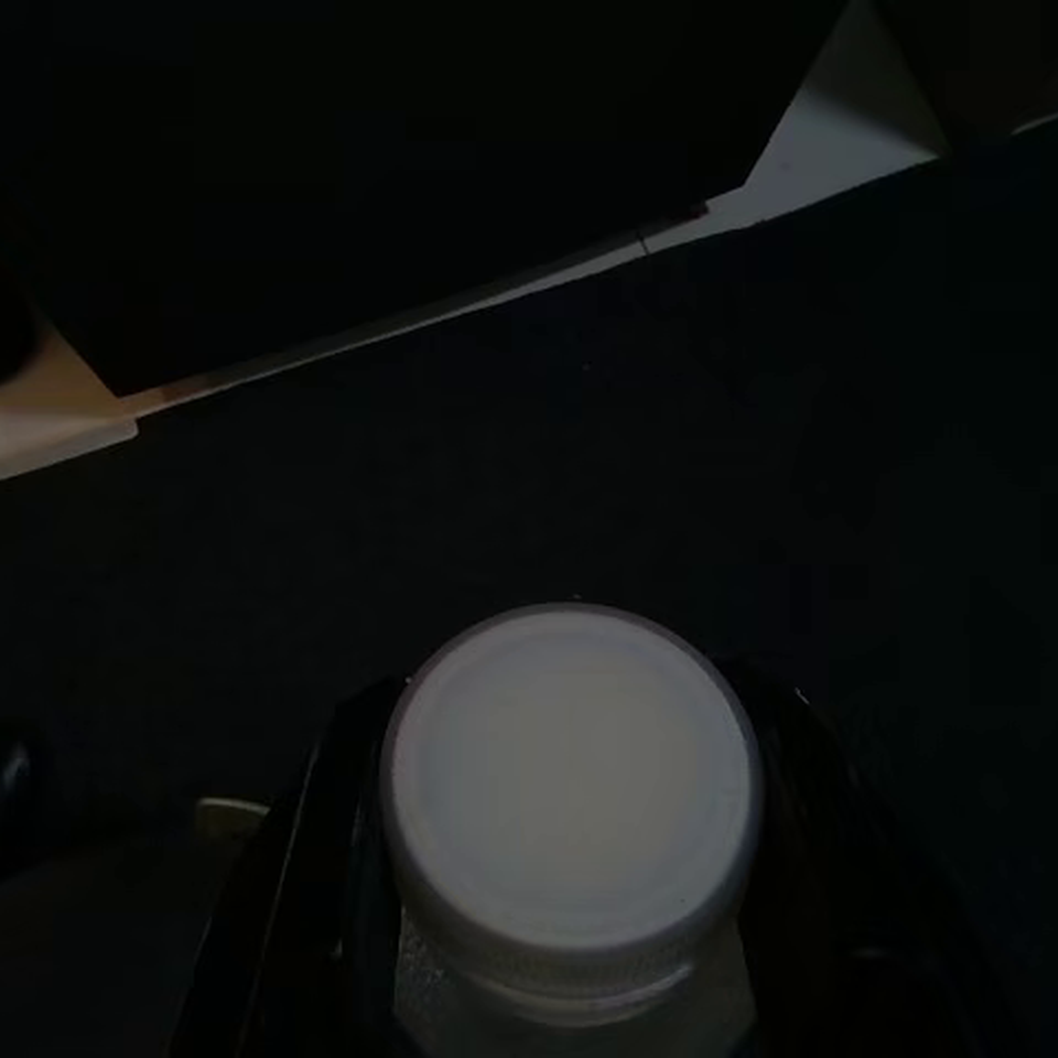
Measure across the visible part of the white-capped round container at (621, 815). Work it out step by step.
Actual size ≈ 3.1 cm
Edges: (384, 815), (759, 815)
Apparent size = 759 - 384 = 375 px
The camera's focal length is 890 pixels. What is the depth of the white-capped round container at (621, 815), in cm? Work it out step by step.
Depth = focal length * actual size / apparent size = 890 * 3.1 / 375 = 7.4 cm
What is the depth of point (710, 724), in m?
0.079
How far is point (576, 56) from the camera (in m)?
0.477
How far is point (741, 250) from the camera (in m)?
0.739
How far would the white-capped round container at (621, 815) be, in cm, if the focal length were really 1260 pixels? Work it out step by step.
Depth = focal length * actual size / apparent size = 1260 * 3.1 / 375 = 10.4 cm
